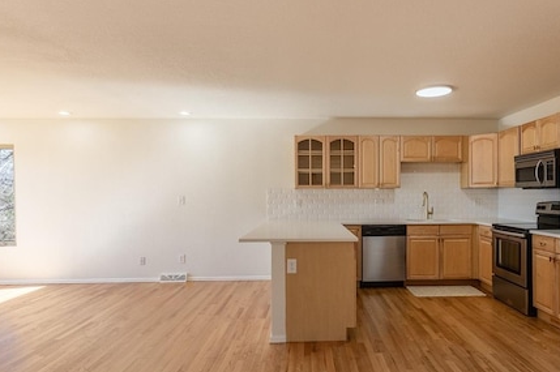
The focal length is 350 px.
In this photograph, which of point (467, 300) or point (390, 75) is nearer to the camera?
point (390, 75)

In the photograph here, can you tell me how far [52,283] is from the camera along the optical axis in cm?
529

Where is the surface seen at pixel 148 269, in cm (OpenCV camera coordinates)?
(-197, 127, 533)

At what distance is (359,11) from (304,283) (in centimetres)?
215

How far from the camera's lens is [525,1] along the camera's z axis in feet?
6.60

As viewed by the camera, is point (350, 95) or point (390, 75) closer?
point (390, 75)

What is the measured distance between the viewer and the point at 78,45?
2.76 metres

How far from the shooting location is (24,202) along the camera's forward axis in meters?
5.41

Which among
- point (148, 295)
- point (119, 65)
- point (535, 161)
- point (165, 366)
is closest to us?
point (165, 366)

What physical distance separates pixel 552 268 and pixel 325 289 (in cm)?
219

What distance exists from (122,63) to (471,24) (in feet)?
9.01

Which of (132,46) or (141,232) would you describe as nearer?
(132,46)

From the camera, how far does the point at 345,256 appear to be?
3.05 meters

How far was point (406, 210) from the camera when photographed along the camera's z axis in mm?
5257

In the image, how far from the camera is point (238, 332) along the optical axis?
3.26 meters

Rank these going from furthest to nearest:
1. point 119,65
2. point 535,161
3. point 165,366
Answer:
point 535,161
point 119,65
point 165,366

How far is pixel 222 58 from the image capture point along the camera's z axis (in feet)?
9.70

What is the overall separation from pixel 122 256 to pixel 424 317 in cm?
430

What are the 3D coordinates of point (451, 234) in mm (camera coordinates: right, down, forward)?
(2364, 671, 4662)

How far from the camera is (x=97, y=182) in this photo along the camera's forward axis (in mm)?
5400

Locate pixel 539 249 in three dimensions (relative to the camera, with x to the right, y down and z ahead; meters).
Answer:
(2.62, 0.65, 3.35)

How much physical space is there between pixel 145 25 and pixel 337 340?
285 centimetres

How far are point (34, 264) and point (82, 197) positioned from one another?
1.23 metres
